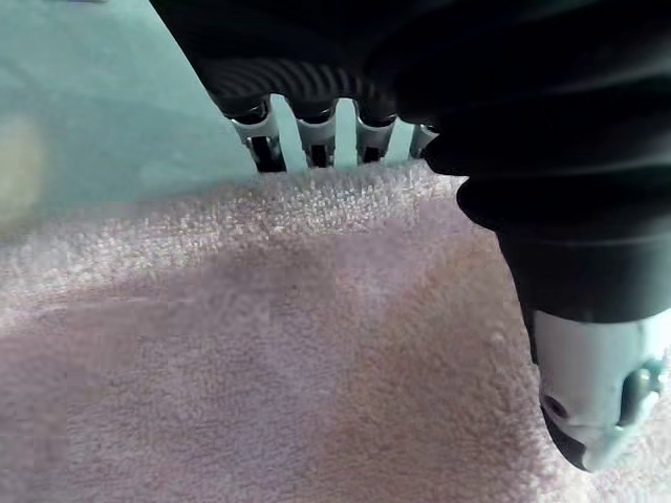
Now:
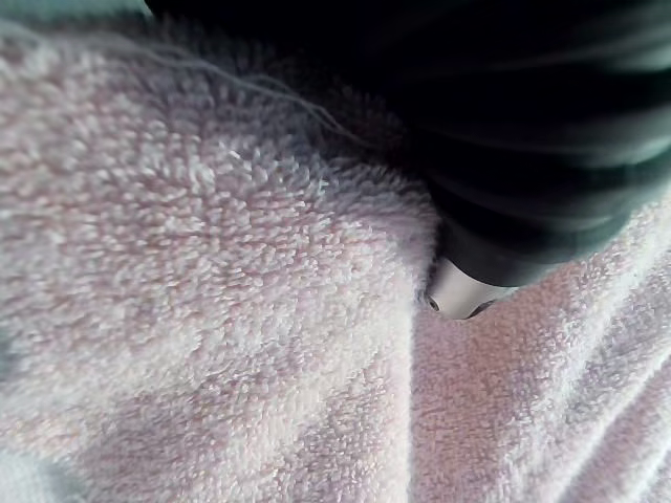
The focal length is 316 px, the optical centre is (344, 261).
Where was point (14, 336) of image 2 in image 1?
out of view
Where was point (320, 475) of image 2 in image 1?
out of view
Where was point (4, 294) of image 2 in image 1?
out of view
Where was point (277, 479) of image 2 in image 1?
out of view
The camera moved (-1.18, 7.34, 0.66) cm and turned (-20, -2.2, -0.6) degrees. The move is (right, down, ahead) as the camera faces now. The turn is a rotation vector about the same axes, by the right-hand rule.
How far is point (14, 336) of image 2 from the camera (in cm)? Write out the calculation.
Match in image 1: out of view, so can't triangulate
Depth ≈ 7.2 cm
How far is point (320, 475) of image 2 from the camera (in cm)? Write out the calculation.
Match in image 1: out of view, so can't triangulate
Depth ≈ 8.9 cm
